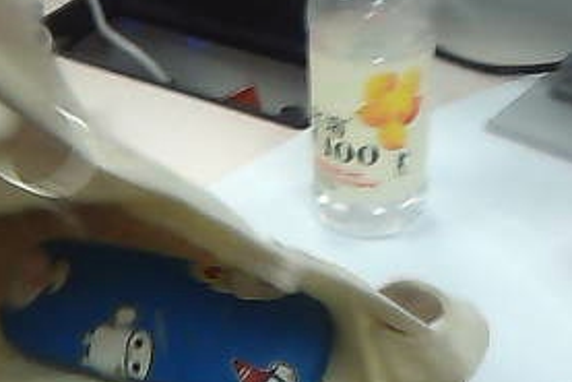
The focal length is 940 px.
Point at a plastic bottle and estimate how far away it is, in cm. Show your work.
Location: (370, 5)
Edges: (310, 33), (434, 33)
Apparent span = 434 - 310 = 124 px
Actual span ~ 6.1 cm
Depth = focal length * actual span / apparent span = 940 * 6.1 / 124 = 46.2 cm
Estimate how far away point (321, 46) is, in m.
0.473
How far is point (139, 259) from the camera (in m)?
0.423
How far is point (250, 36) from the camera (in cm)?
72.3
